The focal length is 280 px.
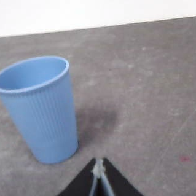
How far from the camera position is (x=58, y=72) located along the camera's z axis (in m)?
0.319

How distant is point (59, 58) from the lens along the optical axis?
31.0 centimetres

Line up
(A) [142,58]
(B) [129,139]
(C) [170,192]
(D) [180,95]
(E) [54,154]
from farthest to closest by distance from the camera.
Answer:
(A) [142,58] → (D) [180,95] → (B) [129,139] → (E) [54,154] → (C) [170,192]

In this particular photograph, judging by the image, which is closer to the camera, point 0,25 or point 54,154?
point 54,154

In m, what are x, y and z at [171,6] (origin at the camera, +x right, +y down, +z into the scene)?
(0.187, -0.232, 0.716)

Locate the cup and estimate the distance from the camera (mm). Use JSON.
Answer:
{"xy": [40, 108], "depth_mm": 273}

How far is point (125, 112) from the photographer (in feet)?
1.289

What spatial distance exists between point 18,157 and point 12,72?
0.354ft

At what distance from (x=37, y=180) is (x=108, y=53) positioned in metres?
0.359

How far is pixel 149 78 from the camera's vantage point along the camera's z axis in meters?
0.466

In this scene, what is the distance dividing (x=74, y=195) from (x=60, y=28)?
2.535 ft

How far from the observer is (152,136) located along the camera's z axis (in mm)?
337

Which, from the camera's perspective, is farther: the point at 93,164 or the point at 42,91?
the point at 42,91

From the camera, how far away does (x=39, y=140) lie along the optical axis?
295mm

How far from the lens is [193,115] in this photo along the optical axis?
1.171 feet

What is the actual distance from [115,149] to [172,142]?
0.219ft

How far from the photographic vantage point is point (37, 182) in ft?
0.991

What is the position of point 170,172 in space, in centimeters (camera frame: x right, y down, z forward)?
(7.4, 7.7, 28.2)
